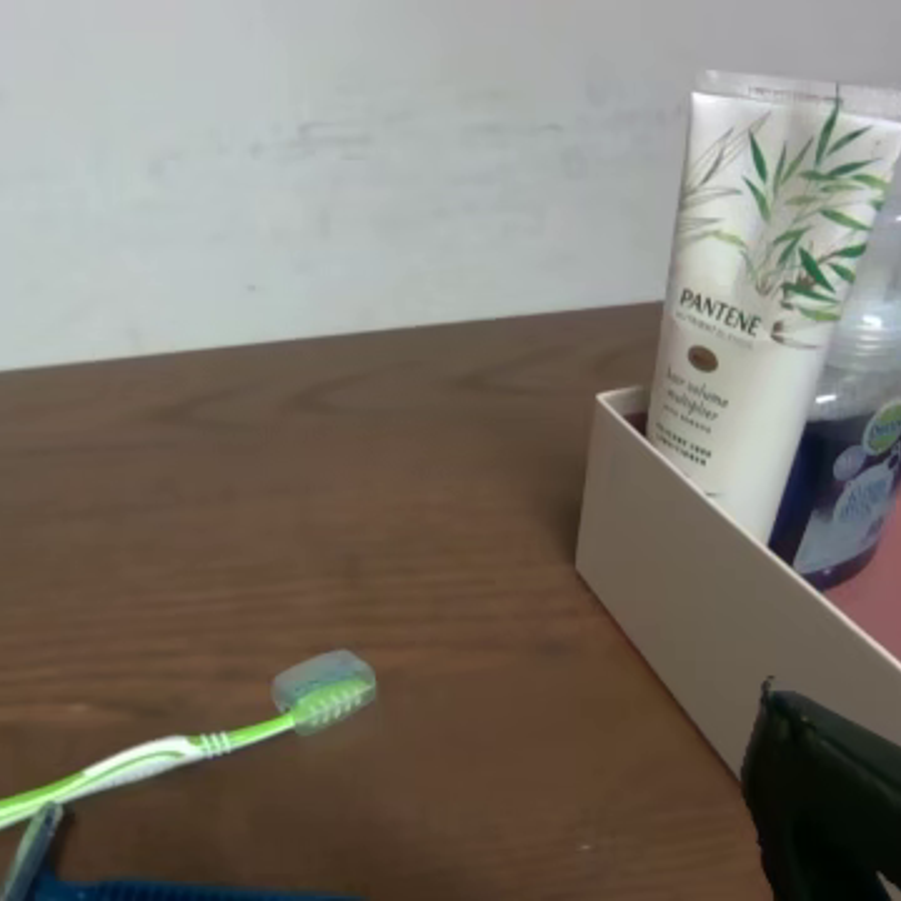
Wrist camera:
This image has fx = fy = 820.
- how far till the fingertips are even with the bottle at (x=872, y=399)
[A] 61.9 centimetres [B] 106.3 centimetres [C] 21.0 centimetres [D] 36.0 centimetres
- [C]
- Say whether the arm needs to shift left or right to align with the Pantene tube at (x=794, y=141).
[A] right [B] left
- [A]
- What's the left-right separation from the fingertips to the toothbrush in cm?
- 0.6 centimetres to the left.
- How far is the bottle at (x=872, y=399) displaced sideways from the gripper fingers?
[A] 19.8 centimetres to the left [B] 19.8 centimetres to the right
- [B]
- Up or down, going by the wrist camera, to point the end effector at the Pantene tube?
[A] down [B] up
- [B]
